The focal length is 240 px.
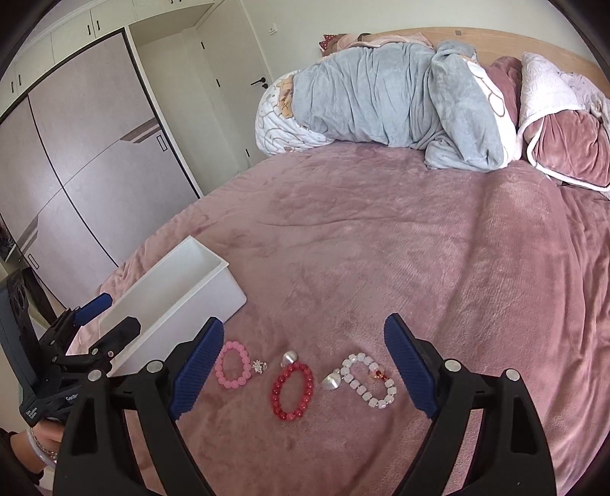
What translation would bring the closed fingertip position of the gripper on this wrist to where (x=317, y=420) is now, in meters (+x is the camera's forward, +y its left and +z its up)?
(0.080, -0.012, -0.147)

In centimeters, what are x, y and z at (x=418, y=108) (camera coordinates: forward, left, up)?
(56.8, -35.8, 45.3)

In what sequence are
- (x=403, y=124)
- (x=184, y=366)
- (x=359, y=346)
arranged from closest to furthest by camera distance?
1. (x=184, y=366)
2. (x=359, y=346)
3. (x=403, y=124)

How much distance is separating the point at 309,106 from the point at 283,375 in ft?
2.96

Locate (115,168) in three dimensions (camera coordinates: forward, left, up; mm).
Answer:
(1225, 1404, 632)

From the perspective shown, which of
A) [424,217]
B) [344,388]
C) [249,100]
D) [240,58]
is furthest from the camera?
[249,100]

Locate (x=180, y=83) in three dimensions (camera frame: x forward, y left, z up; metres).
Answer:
(1.708, 1.304, 1.775)

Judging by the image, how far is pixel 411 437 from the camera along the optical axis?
0.16m

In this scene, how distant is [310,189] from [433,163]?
376mm

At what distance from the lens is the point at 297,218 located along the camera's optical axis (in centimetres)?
57.8

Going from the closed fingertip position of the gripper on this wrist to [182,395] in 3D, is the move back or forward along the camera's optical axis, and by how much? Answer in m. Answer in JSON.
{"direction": "back", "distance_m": 0.066}

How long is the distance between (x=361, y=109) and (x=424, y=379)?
0.87m

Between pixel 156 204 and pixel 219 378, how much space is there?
1.74 m

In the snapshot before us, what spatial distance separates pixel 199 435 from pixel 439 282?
40.2 cm

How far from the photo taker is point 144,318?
0.41 m

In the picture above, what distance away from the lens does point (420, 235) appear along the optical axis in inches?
14.63

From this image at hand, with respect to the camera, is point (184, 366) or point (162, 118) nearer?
point (184, 366)

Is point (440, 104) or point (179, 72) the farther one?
point (179, 72)

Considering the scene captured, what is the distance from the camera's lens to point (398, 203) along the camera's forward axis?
47.8 centimetres

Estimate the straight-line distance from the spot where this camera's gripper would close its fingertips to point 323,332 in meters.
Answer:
0.19

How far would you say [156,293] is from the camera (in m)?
0.42

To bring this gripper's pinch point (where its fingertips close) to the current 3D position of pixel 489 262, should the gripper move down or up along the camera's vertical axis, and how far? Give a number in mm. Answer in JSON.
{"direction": "up", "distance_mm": 23}

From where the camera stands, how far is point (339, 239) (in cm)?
45.4

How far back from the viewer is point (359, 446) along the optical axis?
17.9 cm

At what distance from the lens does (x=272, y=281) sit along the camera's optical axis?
1.399 ft

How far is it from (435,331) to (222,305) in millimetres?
323

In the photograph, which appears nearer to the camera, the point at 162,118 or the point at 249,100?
the point at 162,118
